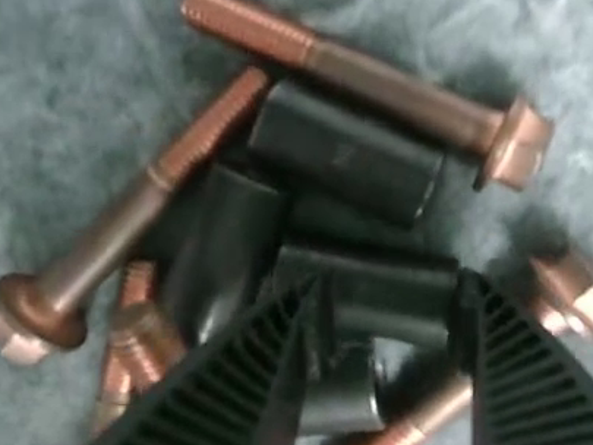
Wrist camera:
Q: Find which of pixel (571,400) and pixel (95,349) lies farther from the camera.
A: pixel (95,349)
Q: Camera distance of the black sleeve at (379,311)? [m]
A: around 0.117 m
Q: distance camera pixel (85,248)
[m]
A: around 0.128 m
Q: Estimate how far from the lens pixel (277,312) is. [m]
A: around 0.113 m
